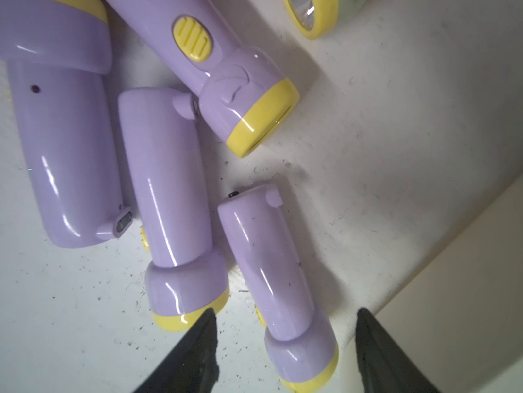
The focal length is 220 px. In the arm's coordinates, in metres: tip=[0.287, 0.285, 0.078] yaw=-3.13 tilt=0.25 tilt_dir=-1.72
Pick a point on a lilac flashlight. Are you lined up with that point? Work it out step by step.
Lilac flashlight: pixel (273, 265)
Going straight down, the gripper lands at: (285, 276)
Gap right in the image ≈ -0.007 m
Gap up in the image ≈ 0.006 m
Image right, in the arm's axes = (cos(yaw), sin(yaw)) = (cos(-3.13), sin(-3.13)) = (-1.000, -0.012)
Image up, in the arm's axes = (-sin(yaw), cos(yaw)) = (0.012, -1.000)
Move = gap right × image right + gap up × image up = -0.007 × (-1.000, -0.012) + 0.006 × (0.012, -1.000) = (0.007, -0.006) m
Goal = tip + move = (0.287, 0.285) + (0.007, -0.006) = (0.294, 0.279) m
Distance to move = √(0.007² + (-0.006)²) = 0.009 m
Lined up (within 0.02 m)? 0.009 < 0.02, so yes
